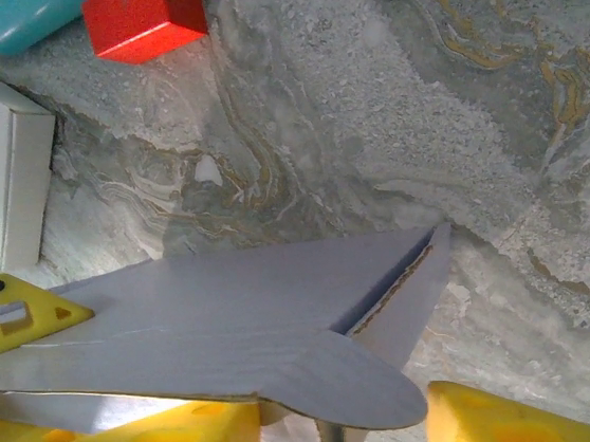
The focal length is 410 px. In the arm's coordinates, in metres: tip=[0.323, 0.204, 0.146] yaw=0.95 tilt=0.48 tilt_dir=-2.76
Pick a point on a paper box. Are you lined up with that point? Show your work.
Paper box: pixel (307, 329)
Spot straight below the gripper: (440, 279)
Error right in the image ~ -0.012 m
Error up in the image ~ 0.015 m (measured in the arm's xy plane; from this camera angle, the point appears below the landing spot)
Image right, in the arm's axes = (cos(yaw), sin(yaw)) = (cos(0.95), sin(0.95)) = (0.582, 0.813)
Image up, in the arm's axes = (-sin(yaw), cos(yaw)) = (-0.813, 0.582)
Move = error right * image right + error up * image up = -0.012 * (0.582, 0.813) + 0.015 * (-0.813, 0.582) = (-0.019, -0.001) m
New position = tip + move = (0.323, 0.204) + (-0.019, -0.001) = (0.304, 0.203) m
Distance to move = sqrt((-0.019)**2 + (-0.001)**2) = 0.019 m
Lined up (within 0.02 m)? 0.019 < 0.02, so yes
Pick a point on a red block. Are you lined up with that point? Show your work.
Red block: pixel (134, 28)
Spot straight below the gripper: (440, 279)
Error right in the image ~ -0.159 m
Error up in the image ~ 0.130 m
Image right, in the arm's axes = (cos(yaw), sin(yaw)) = (cos(0.95), sin(0.95)) = (0.582, 0.813)
Image up, in the arm's axes = (-sin(yaw), cos(yaw)) = (-0.813, 0.582)
Move = error right * image right + error up * image up = -0.159 * (0.582, 0.813) + 0.130 * (-0.813, 0.582) = (-0.198, -0.054) m
New position = tip + move = (0.323, 0.204) + (-0.198, -0.054) = (0.125, 0.150) m
Distance to move = sqrt((-0.198)**2 + (-0.054)**2) = 0.205 m
Lined up (within 0.02 m)? 0.205 >= 0.02, so no
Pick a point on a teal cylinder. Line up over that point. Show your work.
Teal cylinder: pixel (29, 15)
Spot straight below the gripper: (440, 279)
Error right in the image ~ -0.248 m
Error up in the image ~ 0.149 m
Image right, in the arm's axes = (cos(yaw), sin(yaw)) = (cos(0.95), sin(0.95)) = (0.582, 0.813)
Image up, in the arm's axes = (-sin(yaw), cos(yaw)) = (-0.813, 0.582)
Move = error right * image right + error up * image up = -0.248 * (0.582, 0.813) + 0.149 * (-0.813, 0.582) = (-0.265, -0.115) m
New position = tip + move = (0.323, 0.204) + (-0.265, -0.115) = (0.058, 0.089) m
Distance to move = sqrt((-0.265)**2 + (-0.115)**2) = 0.289 m
Lined up before moving (within 0.02 m)? 0.289 >= 0.02, so no
